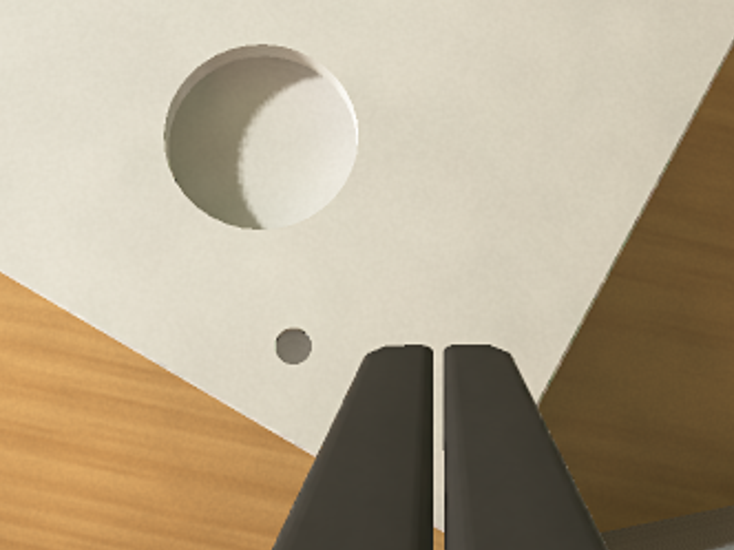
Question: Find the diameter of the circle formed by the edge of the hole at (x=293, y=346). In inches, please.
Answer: 0.2 inches.

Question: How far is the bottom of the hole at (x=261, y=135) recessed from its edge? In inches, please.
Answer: 0.2 inches.

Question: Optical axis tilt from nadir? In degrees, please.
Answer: 9°.

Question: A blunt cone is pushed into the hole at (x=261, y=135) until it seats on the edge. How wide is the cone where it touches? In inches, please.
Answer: 1.1 inches.

